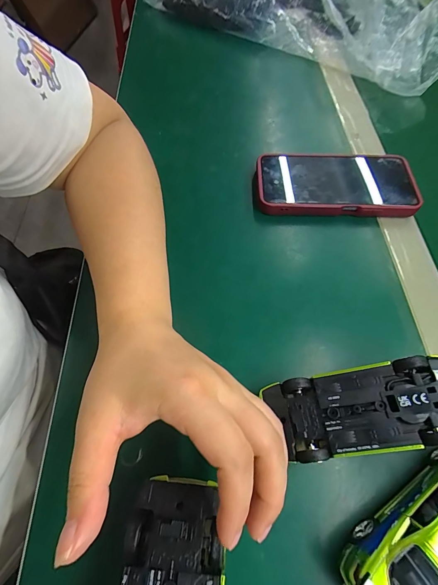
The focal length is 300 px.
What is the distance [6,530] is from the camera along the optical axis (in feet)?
0.828

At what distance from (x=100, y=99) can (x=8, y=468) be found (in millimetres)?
334

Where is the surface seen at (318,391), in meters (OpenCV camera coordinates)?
(0.069, 0.068, 0.208)

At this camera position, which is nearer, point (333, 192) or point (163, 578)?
point (163, 578)

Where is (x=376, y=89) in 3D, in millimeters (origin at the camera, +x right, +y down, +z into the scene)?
(224, -289, 428)

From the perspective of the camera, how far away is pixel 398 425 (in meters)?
0.186

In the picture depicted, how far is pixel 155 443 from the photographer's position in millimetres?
219

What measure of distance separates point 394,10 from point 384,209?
0.287 metres

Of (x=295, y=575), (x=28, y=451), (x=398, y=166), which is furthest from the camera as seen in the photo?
(x=398, y=166)

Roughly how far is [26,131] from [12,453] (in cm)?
26.1

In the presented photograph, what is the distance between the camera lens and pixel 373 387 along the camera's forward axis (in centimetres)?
19.9

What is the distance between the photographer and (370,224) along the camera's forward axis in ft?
1.024

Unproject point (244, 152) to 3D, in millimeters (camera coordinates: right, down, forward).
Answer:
(30, -168, 361)

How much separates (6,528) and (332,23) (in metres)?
0.708

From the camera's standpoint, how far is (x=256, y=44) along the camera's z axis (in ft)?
1.579

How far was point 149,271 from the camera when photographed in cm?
21.9

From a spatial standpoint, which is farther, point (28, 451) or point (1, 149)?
point (28, 451)

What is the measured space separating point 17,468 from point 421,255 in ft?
1.359

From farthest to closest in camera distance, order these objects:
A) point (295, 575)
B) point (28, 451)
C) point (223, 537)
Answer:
1. point (28, 451)
2. point (295, 575)
3. point (223, 537)

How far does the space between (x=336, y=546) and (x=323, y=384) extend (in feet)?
0.322

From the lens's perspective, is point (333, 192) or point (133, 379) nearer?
point (133, 379)

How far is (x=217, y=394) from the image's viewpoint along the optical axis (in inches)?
6.05

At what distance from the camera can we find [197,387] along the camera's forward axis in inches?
5.92
